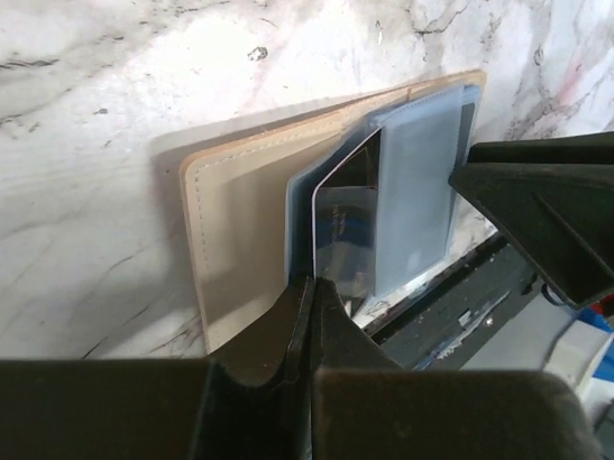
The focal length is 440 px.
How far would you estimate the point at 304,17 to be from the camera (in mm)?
128

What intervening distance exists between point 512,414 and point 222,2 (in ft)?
0.369

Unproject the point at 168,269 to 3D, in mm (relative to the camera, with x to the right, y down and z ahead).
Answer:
(-42, 12, 136)

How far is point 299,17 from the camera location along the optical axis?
0.417 ft

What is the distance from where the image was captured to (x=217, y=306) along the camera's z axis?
0.495 ft

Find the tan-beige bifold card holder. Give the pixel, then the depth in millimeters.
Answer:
[238,218], 139 millimeters

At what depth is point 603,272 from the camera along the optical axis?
0.580 feet

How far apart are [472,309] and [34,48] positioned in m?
0.338

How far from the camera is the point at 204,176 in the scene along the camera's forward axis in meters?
0.123

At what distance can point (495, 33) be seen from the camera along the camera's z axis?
0.649 feet

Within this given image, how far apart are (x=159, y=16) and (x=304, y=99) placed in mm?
51

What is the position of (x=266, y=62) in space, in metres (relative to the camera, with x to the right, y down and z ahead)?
(-0.011, -0.048, 0.127)

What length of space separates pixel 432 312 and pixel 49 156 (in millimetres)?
257

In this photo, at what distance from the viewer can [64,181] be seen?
105 mm

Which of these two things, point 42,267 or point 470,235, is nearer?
point 42,267

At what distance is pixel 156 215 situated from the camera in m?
0.125

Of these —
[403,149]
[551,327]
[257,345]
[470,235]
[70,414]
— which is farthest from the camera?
[551,327]

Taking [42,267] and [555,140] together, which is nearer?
[42,267]
